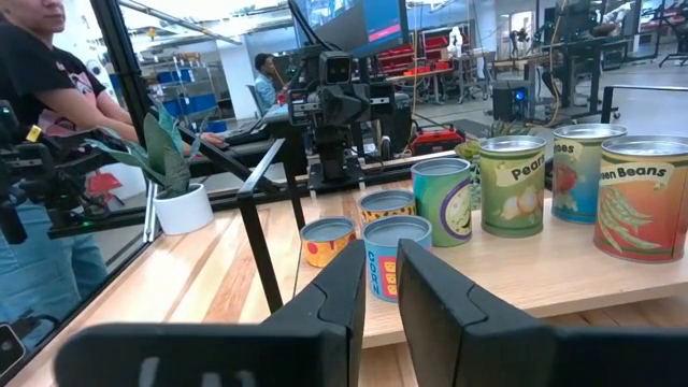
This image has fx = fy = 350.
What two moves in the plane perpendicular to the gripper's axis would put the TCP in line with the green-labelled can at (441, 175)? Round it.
Right: 3 inches / down: 2 inches
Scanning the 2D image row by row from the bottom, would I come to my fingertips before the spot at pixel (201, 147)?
Yes
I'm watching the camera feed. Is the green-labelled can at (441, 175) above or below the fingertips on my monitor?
Above
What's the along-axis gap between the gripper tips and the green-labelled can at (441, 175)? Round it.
10 inches
